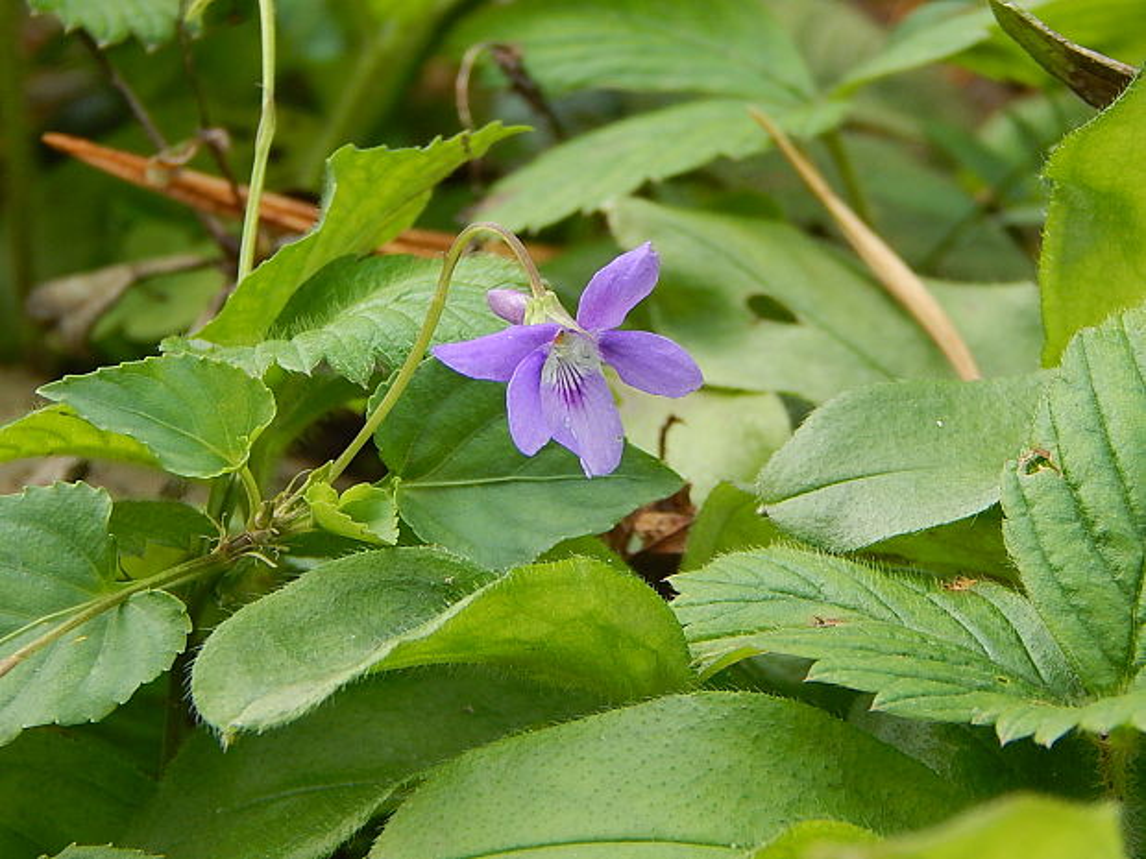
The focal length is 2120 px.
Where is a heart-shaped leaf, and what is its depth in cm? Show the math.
Location: (174, 409)
Endpoints: (43, 387), (265, 427)
Span in the image = √((265 - 43)² + (427 - 387)²) = 226 px
Physical span ≈ 1.7 cm
Distance from the camera = focal length × physical span / span in the image = 2120 × 1.7 / 226 = 15.9 cm
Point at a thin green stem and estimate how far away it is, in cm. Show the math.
Location: (431, 329)
Endpoints: (304, 490), (509, 231)
Span in the image = √((509 - 304)² + (490 - 231)²) = 330 px
Physical span ≈ 2.5 cm
Distance from the camera = focal length × physical span / span in the image = 2120 × 2.5 / 330 = 16.1 cm
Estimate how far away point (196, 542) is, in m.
0.166
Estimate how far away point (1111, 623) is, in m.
0.141
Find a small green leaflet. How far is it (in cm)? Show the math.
Location: (437, 630)
Endpoints: (204, 649), (673, 619)
Span in the image = √((673 - 204)² + (649 - 619)²) = 470 px
Physical span ≈ 3.3 cm
Distance from the camera = focal length × physical span / span in the image = 2120 × 3.3 / 470 = 14.9 cm
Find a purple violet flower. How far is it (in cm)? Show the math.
Location: (575, 362)
Endpoints: (463, 374), (668, 338)
Span in the image = √((668 - 463)² + (374 - 338)²) = 208 px
Physical span ≈ 1.5 cm
Distance from the camera = focal length × physical span / span in the image = 2120 × 1.5 / 208 = 15.3 cm
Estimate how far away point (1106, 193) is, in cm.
17.2
